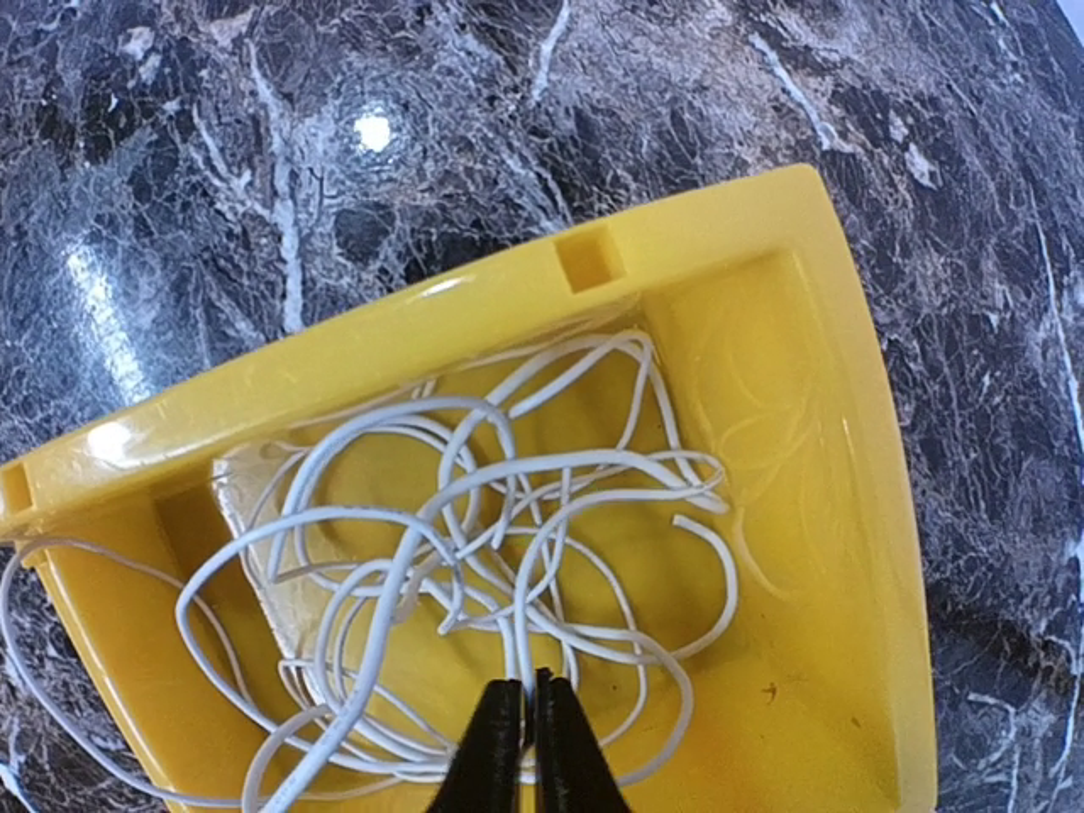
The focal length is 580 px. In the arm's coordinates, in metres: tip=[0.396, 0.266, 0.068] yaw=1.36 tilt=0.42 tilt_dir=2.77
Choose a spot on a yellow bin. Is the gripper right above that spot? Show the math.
Yellow bin: at (766, 236)
Spot straight below the gripper: (515, 613)
Error right in the picture ≈ 0.028 m
Error up in the picture ≈ 0.075 m
Picture right, in the arm's axes = (cos(yaw), sin(yaw)) = (cos(1.36), sin(1.36)) = (0.209, 0.978)
Picture up, in the arm's axes = (-sin(yaw), cos(yaw)) = (-0.978, 0.209)
Move = error right × picture right + error up × picture up = 0.028 × (0.209, 0.978) + 0.075 × (-0.978, 0.209) = (-0.067, 0.043) m
New position = tip + move = (0.396, 0.266) + (-0.067, 0.043) = (0.329, 0.309) m
Length of the move = √((-0.067)² + 0.043²) = 0.080 m
Lined up (within 0.02 m)? 0.080 ≥ 0.02, so no
